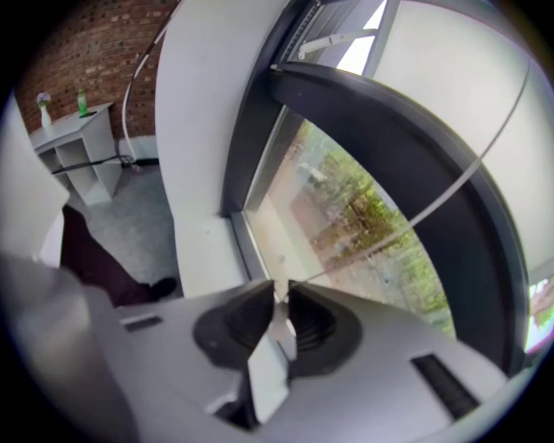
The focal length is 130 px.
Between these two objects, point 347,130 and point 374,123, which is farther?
point 347,130

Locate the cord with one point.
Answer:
[440, 202]

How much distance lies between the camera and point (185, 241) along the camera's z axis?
54.5 cm

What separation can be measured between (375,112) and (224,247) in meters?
0.70

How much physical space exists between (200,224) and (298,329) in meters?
0.70

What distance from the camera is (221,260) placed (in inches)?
22.56

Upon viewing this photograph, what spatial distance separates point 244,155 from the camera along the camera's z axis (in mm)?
447

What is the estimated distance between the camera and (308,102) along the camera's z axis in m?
0.18

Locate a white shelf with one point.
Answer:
[74,146]

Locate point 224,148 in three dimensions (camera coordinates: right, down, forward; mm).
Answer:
(-199, -251, 421)

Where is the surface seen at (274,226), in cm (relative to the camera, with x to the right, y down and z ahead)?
(-2.8, 5.7, 82.1)

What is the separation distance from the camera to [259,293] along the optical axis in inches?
3.40

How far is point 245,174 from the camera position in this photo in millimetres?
524

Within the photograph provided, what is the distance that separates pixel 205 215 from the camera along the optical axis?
666 mm

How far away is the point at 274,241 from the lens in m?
0.79

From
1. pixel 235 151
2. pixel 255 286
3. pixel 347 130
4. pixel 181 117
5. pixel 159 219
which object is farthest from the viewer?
pixel 159 219

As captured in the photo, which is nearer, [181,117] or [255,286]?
[255,286]

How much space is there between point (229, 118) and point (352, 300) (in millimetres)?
498

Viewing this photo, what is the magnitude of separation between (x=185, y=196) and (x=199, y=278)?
0.37 m
